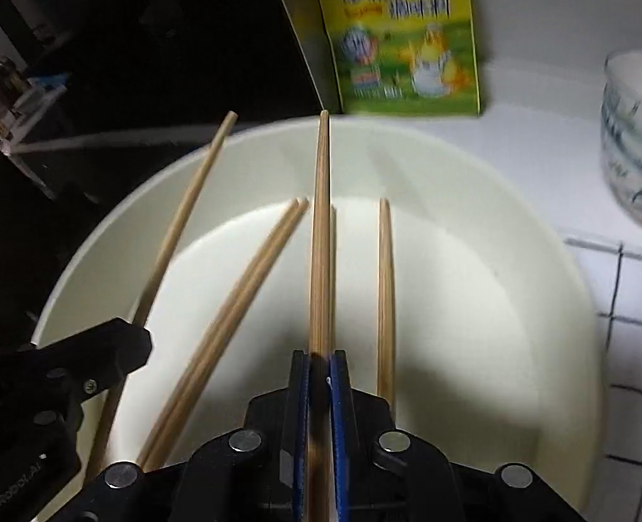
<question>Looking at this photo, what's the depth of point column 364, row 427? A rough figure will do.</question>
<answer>around 3 inches</answer>
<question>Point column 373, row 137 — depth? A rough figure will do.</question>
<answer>around 8 inches</answer>
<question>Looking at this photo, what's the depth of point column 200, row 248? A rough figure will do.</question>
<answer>around 10 inches</answer>
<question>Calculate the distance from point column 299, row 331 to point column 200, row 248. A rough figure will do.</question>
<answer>around 4 inches</answer>
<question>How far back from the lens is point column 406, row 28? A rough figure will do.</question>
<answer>around 11 inches</answer>
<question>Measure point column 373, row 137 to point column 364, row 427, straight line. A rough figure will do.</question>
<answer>around 6 inches</answer>
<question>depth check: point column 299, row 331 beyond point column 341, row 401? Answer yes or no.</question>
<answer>yes</answer>
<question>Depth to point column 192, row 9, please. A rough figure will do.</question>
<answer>around 10 inches</answer>
